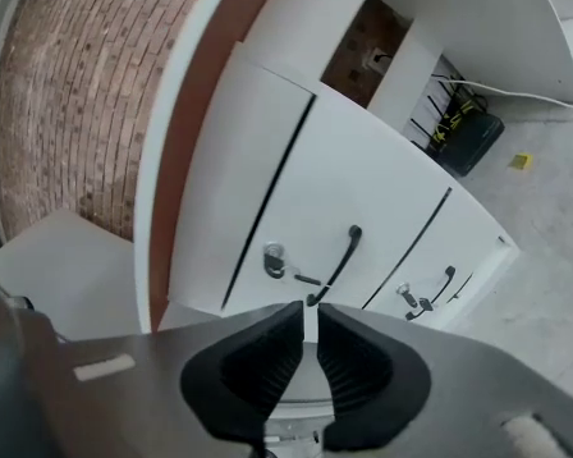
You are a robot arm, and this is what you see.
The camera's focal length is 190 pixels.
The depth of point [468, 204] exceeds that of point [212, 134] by fifty-three millimetres.
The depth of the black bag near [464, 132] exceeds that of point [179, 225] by three hundred eighteen millimetres.
